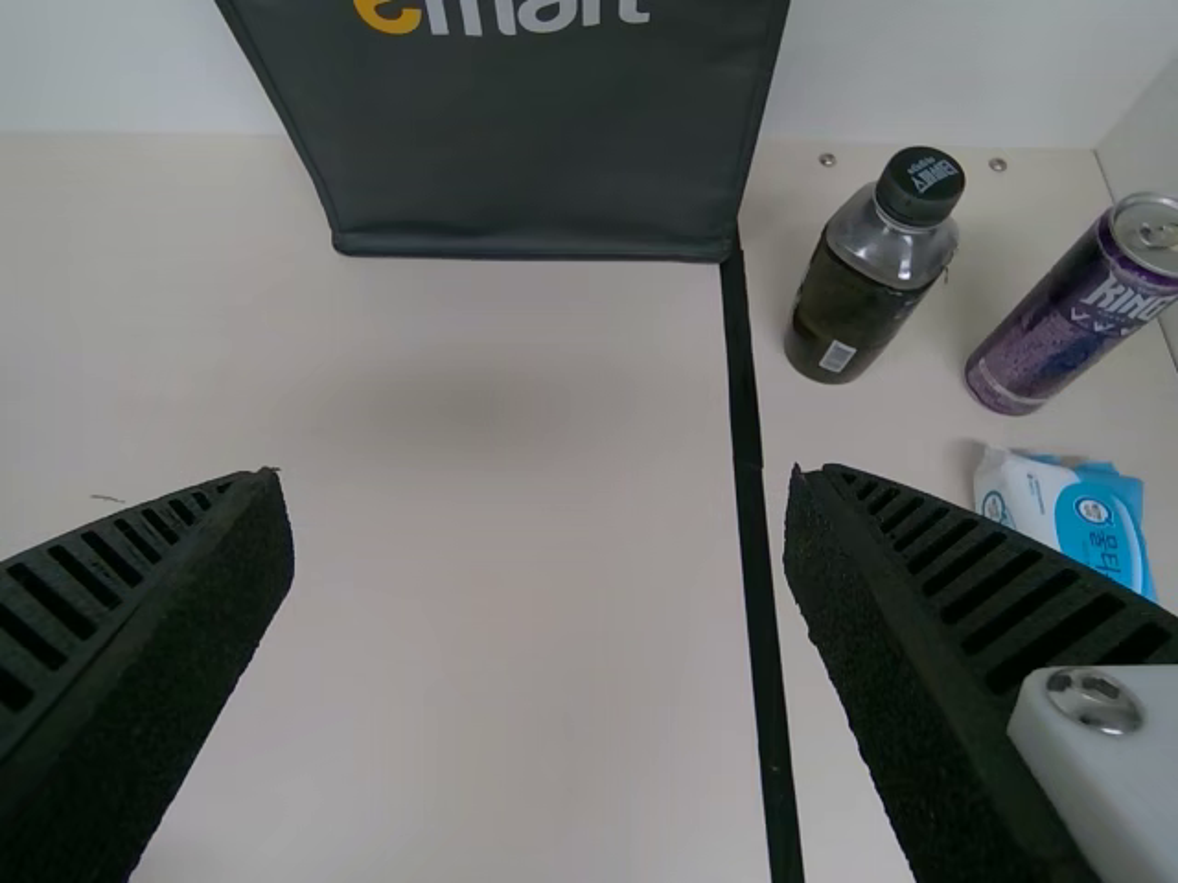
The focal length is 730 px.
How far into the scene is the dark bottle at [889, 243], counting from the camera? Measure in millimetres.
388 millimetres

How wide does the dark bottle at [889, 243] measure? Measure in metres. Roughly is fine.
0.07 metres

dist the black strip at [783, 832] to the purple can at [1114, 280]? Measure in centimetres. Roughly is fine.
34 centimetres

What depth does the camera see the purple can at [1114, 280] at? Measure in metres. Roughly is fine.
0.37 metres

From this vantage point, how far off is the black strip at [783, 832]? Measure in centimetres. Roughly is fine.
38 centimetres

